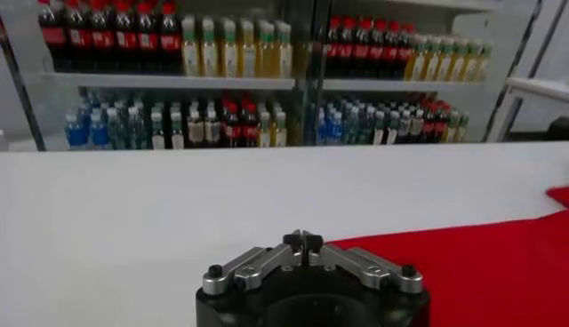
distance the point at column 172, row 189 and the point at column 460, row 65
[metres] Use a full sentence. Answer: A straight line from the point at column 172, row 189 to the point at column 460, row 65 would be 1.475 m long.
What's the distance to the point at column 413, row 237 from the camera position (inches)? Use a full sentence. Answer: The range from the camera to the point at column 413, row 237 is 12.1 in.
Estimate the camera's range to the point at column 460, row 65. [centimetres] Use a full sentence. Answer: The distance between the lens and the point at column 460, row 65 is 135.4 cm.
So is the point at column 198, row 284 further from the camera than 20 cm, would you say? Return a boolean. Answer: True
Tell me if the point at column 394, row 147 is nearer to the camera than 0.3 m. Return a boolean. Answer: False
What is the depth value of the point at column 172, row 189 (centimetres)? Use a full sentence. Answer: The range from the camera to the point at column 172, row 189 is 34.2 cm.
